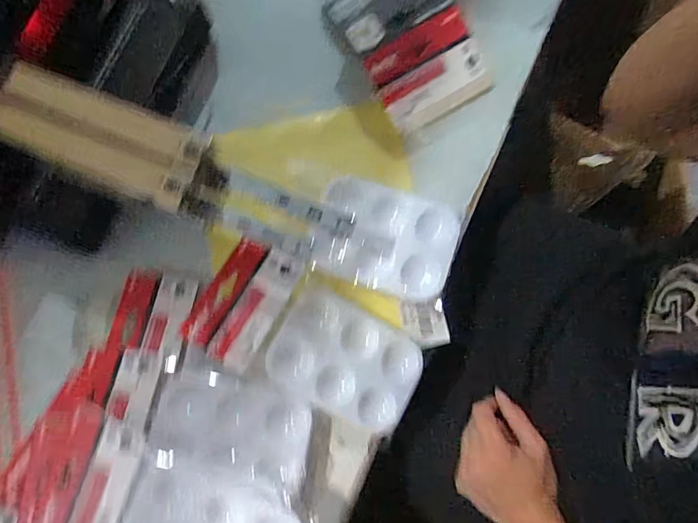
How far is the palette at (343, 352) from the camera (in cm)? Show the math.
Edge pixels: (279, 326), (411, 397)
Actual size ≈ 12.6 cm
Apparent size = √((411 - 279)² + (397 - 326)²) = 150 px
Focal length ≈ 450 px
Distance = focal length × actual size / apparent size = 450 × 12.6 / 150 = 37.8 cm
